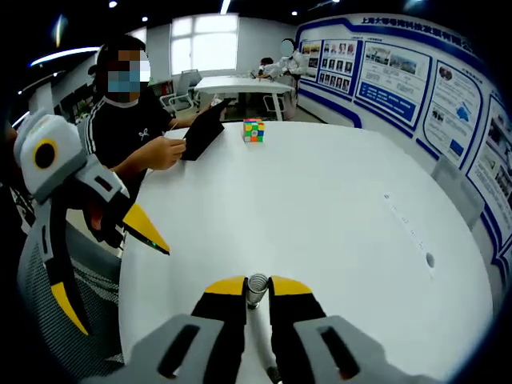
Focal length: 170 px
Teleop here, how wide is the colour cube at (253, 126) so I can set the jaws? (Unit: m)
Around 0.060 m, I'd say.
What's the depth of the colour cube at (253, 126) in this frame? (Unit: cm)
About 45.0 cm from the camera.
